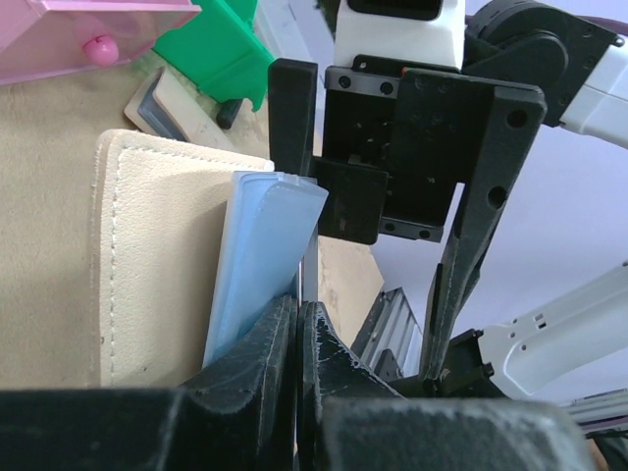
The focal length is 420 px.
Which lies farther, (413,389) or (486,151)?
(413,389)

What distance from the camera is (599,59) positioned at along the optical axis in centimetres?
23.6

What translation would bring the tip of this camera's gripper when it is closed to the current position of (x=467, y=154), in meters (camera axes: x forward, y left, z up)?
(0.044, -0.075, 0.062)

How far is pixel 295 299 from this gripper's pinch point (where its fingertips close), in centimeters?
1.2

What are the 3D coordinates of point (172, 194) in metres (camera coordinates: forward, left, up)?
(0.105, 0.035, 0.010)

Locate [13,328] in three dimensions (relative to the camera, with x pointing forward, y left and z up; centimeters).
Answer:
(19.4, 13.8, -4.3)

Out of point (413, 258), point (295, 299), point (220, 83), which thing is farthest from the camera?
point (413, 258)

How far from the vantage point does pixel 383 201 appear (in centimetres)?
22.5

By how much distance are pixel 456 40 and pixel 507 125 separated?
4.6cm

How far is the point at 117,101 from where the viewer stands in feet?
1.016

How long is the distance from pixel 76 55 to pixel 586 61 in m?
0.300

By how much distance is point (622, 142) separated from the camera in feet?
0.876

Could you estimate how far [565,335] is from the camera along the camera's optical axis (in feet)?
1.253

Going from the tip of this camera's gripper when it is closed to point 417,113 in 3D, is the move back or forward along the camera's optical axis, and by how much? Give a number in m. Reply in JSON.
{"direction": "forward", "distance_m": 0.042}

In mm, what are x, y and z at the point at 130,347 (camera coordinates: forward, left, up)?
(99, 43, -26)

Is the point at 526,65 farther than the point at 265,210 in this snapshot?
Yes

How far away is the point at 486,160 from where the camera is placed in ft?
0.576

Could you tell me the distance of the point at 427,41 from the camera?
0.606 feet

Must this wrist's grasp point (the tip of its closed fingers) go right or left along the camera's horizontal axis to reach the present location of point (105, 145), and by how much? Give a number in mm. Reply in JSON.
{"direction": "left", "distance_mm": 43}

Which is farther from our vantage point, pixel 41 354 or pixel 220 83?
pixel 220 83

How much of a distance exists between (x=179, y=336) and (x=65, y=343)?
141 mm

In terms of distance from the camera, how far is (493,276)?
70.7 cm

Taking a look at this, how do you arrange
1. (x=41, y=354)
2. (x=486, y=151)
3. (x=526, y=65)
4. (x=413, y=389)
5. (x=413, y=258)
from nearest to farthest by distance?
(x=486, y=151) → (x=41, y=354) → (x=526, y=65) → (x=413, y=389) → (x=413, y=258)

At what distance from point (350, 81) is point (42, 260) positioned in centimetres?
18.0

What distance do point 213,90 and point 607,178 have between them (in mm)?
567

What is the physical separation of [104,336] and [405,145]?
0.154 m

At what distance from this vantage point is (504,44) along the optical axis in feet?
0.753
